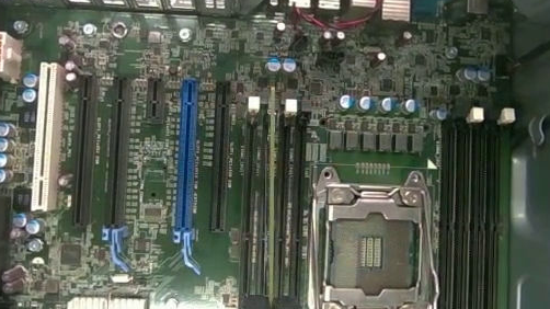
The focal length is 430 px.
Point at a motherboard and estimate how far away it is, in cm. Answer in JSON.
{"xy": [195, 164], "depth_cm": 26.2}
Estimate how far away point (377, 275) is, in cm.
26.3
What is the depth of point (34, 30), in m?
0.261
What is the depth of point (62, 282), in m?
0.255
